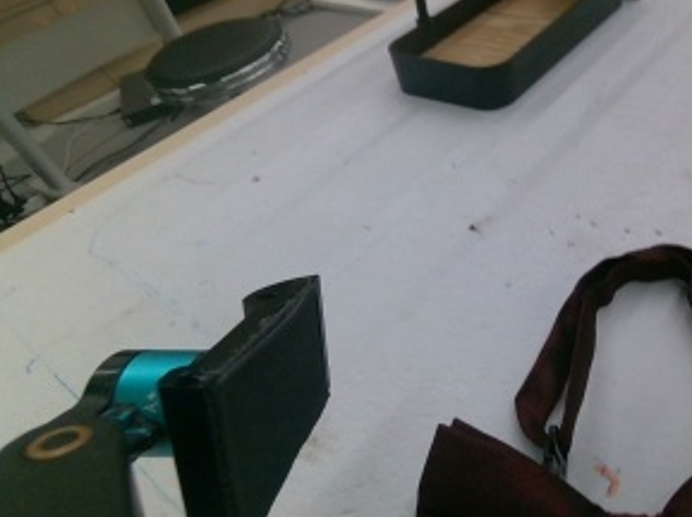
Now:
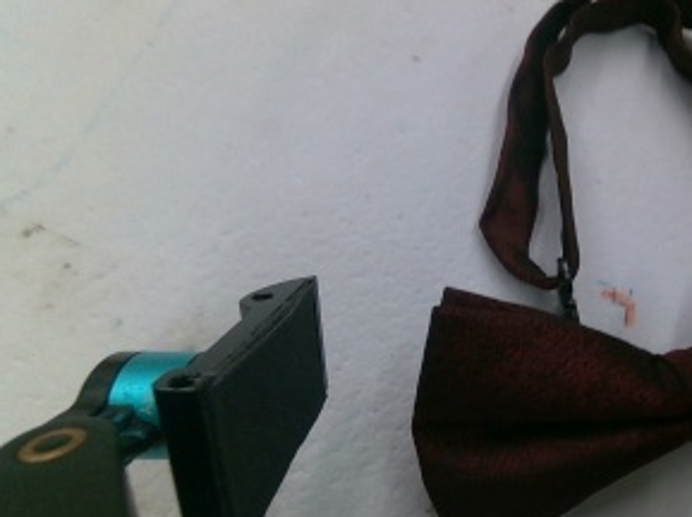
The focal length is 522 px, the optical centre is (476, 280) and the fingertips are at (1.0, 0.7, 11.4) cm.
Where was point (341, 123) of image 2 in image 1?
[448, 318]
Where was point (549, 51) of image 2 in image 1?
[591, 289]
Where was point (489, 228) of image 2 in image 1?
[520, 401]
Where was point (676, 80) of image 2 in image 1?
out of view
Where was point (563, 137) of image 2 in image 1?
[590, 347]
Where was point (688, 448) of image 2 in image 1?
out of view
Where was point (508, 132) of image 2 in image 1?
[551, 338]
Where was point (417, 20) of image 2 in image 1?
[517, 261]
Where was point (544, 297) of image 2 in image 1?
[536, 452]
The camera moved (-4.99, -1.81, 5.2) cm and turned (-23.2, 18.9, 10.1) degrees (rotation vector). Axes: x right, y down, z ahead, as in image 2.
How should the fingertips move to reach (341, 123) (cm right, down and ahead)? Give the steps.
Match in image 1: (448, 318)
Lens distortion: small
Without the rotation = (448, 318) rotated by (23.2, -18.9, -10.1) degrees = (245, 115)
Disparity in x = 245 - 341 = -96 px
Pixels from centre = 245 - 476 = -231 px
Depth = (focal length × move right - pixels from centre × move ahead) / disparity = (522 × (-4.99) - (-231) × 5.2) / (-96) = (-2604.78 - (-1201.2)) / (-96) = -1403.58 / (-96) = 14.6 cm
Right of the camera = (x - centre x) × depth / focal length = (341 - 476) × 14.6 / 522 = -3.8 cm
Down from the camera = (y - centre y) × depth / focal length = (123 - 280) × 14.6 / 522 = -4.4 cm
From the fingertips = (right, down, depth) - fingertips = (-3.8, -4.4, 14.6) - (1.0, 0.7, 11.4) = (-4.8, -5.1, 3.2) cm
Would the fingertips close on that exact spot? no
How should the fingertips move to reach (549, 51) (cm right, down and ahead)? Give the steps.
Match in image 1: (591, 289)
Lens distortion: small
Without the rotation = (591, 289) rotated by (23.2, -18.9, -10.1) degrees = (397, 61)
Disparity in x = 397 - 549 = -152 px
Pixels from centre = 397 - 476 = -79 px
Depth = (focal length × move right - pixels from centre × move ahead) / disparity = (522 × (-4.99) - (-79) × 5.2) / (-152) = (-2604.78 - (-410.8)) / (-152) = -2193.98 / (-152) = 14.4 cm
Right of the camera = (x - centre x) × depth / focal length = (549 - 476) × 14.4 / 522 = 2.0 cm
Down from the camera = (y - centre y) × depth / focal length = (51 - 280) × 14.4 / 522 = -6.3 cm
From the fingertips = (right, down, depth) - fingertips = (2.0, -6.3, 14.4) - (1.0, 0.7, 11.4) = (1.0, -7.0, 3.0) cm
Would the fingertips close on that exact spot? no
